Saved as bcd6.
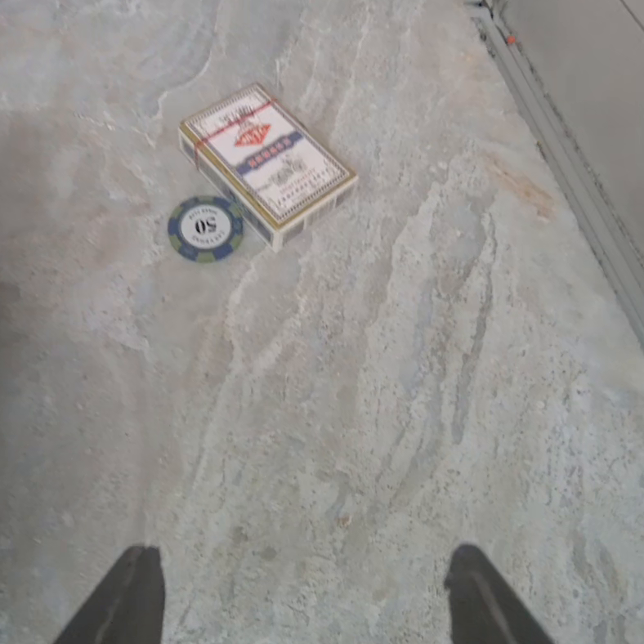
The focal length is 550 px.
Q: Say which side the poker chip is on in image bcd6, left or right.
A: left
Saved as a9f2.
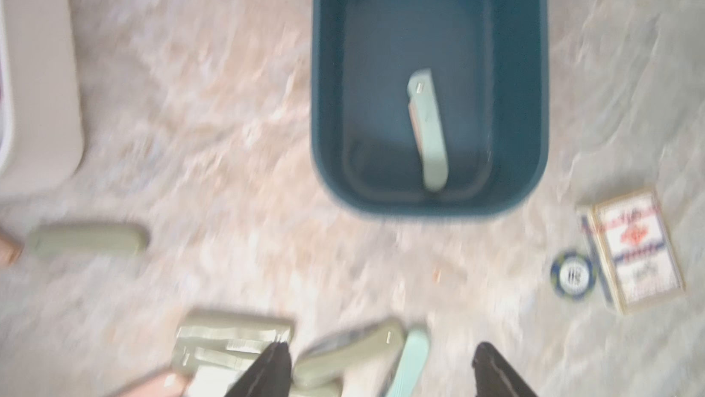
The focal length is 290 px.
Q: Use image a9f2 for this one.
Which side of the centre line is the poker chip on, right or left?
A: right
